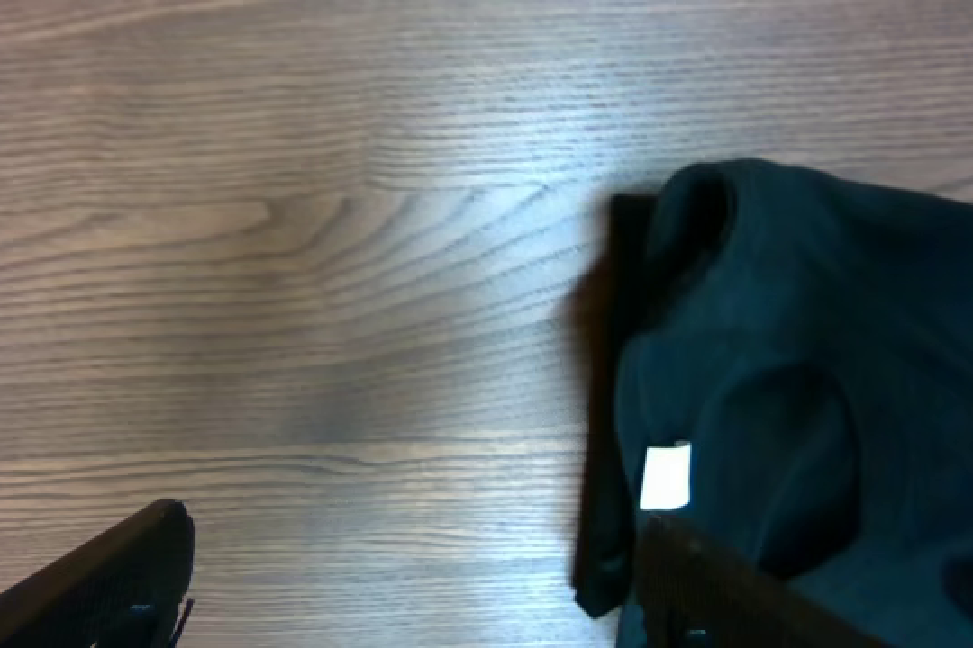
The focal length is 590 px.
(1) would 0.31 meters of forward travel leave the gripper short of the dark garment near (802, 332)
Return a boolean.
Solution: False
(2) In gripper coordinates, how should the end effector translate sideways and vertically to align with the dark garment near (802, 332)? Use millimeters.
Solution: 188 millimeters right, then 55 millimeters down
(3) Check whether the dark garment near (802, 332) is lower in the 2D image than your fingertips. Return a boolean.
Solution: False
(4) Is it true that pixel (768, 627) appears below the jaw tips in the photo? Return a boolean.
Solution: True
